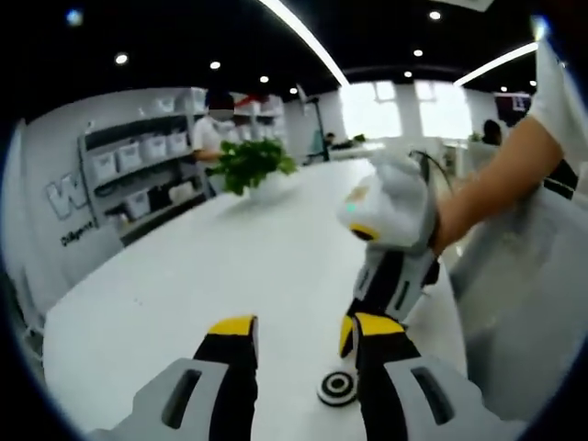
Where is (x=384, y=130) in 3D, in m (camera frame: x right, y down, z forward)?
(2.068, -2.365, 4.076)

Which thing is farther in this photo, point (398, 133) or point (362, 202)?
point (398, 133)

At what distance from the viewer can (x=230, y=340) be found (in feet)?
0.251

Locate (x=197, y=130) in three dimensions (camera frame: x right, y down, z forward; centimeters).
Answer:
(-85.7, -78.9, 131.7)

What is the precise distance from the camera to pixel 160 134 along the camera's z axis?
1.924 meters

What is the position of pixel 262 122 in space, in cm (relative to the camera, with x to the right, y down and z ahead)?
(-79.3, -215.1, 360.8)

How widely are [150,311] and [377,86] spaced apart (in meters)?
5.482

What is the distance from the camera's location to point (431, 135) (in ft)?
11.865

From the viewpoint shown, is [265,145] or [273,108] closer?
[265,145]

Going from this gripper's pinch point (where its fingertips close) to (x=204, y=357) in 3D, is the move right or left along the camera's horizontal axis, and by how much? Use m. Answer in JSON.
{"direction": "left", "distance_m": 0.044}

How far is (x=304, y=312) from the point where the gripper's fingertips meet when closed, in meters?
0.157

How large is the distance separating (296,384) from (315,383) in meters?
0.021

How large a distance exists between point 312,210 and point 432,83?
5326 millimetres

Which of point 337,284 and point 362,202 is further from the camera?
point 337,284

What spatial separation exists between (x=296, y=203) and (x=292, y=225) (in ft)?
0.701

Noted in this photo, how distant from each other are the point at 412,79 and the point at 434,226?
546.3 centimetres

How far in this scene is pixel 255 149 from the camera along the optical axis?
71.6cm

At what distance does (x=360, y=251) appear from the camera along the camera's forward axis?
1.236 feet

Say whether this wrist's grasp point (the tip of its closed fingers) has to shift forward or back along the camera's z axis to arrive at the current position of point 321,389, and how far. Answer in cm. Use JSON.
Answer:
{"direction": "forward", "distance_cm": 1.9}

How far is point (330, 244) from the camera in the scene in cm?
42.4

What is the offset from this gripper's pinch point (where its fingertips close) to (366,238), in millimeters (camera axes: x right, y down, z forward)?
(52, -48, 43)

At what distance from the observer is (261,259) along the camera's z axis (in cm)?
41.6

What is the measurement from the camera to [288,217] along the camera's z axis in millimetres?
627

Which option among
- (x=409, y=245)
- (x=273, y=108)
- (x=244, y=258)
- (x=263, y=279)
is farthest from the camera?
(x=273, y=108)

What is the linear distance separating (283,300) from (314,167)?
1.499m

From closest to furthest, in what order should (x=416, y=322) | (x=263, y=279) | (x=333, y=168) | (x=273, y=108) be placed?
(x=416, y=322) < (x=263, y=279) < (x=333, y=168) < (x=273, y=108)

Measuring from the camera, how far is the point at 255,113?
10.067 ft
